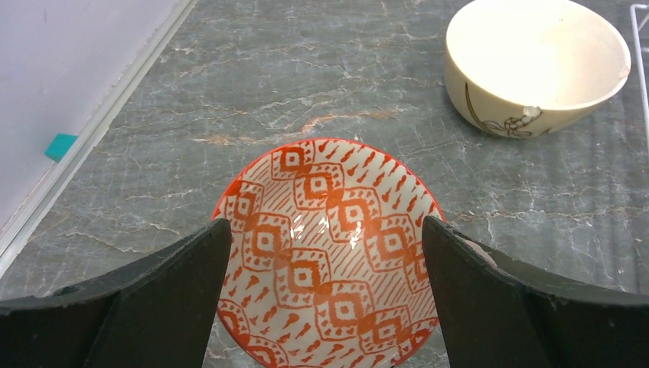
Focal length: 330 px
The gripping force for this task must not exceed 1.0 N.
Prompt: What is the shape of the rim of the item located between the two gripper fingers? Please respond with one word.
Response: Round

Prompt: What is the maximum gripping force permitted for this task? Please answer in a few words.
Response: 1.0 N

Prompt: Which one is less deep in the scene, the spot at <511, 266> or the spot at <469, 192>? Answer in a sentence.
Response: Of the spot at <469, 192> and the spot at <511, 266>, the one nearer the lens is the spot at <511, 266>.

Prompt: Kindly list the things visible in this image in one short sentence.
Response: The image shows an orange-and-white patterned dish, a cream bowl, a small teal piece, part of a white wire item and two dark gripper fingers on a grey surface.

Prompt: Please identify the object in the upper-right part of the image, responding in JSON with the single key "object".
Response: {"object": "cream bowl"}

